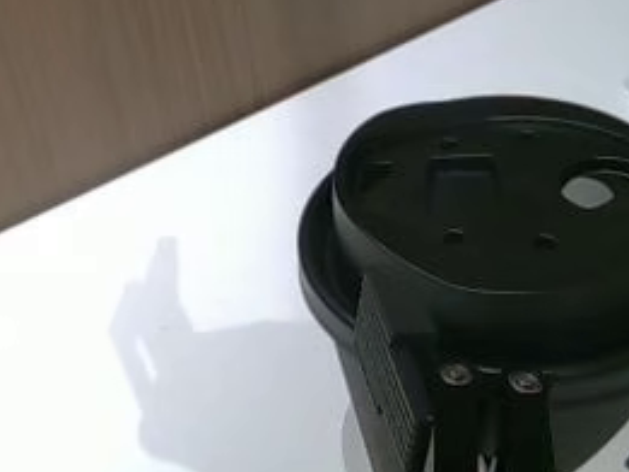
Operator: Say the depth of the spot at pixel (263, 453). In centimetres, please.
Robot: 31
Operator: Need depth of the spot at pixel (304, 372) from the camera. In centimetres, please.
Robot: 34
Operator: The spot at pixel (247, 15) is how far from the camera (centimetres)?
Robot: 41
Operator: Which of the spot at pixel (215, 32) or the spot at pixel (471, 295) is the shorter distance from the camera?
Robot: spot at pixel (471, 295)
Operator: depth of the spot at pixel (295, 189)
In centimetres, please.
Robot: 41
Operator: The spot at pixel (295, 189) from the spot at pixel (263, 453), distance (centimetres)?
Robot: 13
Operator: Camera-to-spot at pixel (20, 251) range (centimetres)?
Robot: 40
Operator: Measure the spot at pixel (304, 372) to the spot at pixel (247, 15), straight line. In centimetres, please.
Robot: 16
